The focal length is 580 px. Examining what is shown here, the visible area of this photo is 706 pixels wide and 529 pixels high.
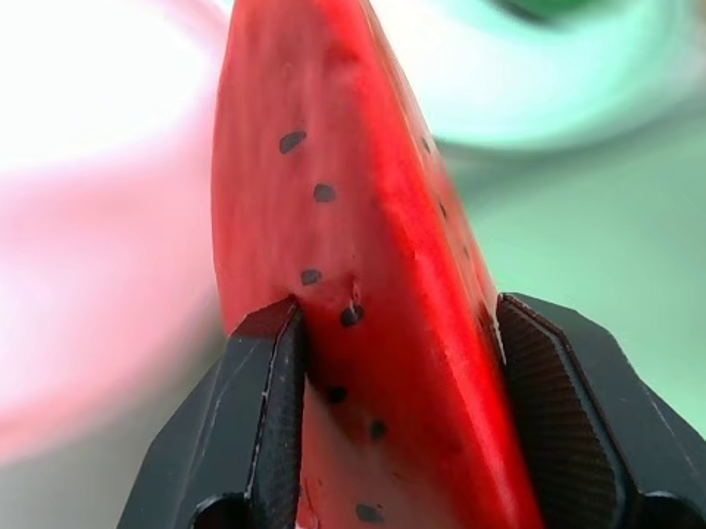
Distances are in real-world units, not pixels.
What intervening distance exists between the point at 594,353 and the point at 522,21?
0.219 m

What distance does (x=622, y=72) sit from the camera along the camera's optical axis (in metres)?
0.239

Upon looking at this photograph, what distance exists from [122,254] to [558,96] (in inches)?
6.94

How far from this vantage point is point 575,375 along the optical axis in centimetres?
6.8

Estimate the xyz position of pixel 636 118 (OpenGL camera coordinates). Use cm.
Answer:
(11.4, 5.9, -23.2)

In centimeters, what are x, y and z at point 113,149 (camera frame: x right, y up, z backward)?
(-8.6, 4.2, -20.9)

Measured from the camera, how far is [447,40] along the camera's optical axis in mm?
245

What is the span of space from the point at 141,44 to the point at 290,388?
0.196 meters

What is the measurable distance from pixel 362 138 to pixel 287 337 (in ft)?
0.095

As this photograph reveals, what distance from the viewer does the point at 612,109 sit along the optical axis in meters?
0.233

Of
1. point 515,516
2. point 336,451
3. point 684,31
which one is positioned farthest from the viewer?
point 684,31

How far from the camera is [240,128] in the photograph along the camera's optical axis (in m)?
0.105

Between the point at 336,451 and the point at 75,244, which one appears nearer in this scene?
the point at 336,451

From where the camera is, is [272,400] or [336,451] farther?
[336,451]

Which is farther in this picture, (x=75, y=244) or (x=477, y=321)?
(x=75, y=244)

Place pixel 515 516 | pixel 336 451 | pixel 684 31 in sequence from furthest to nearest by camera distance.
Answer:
pixel 684 31 > pixel 336 451 > pixel 515 516

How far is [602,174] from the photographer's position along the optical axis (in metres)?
0.217

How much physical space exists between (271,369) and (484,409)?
0.026 m

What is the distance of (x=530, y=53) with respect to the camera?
0.802 ft

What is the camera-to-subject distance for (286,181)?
9.2cm

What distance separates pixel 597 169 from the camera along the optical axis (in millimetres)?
219

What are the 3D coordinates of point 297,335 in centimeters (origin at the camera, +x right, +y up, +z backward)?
(-0.8, -1.1, -8.6)
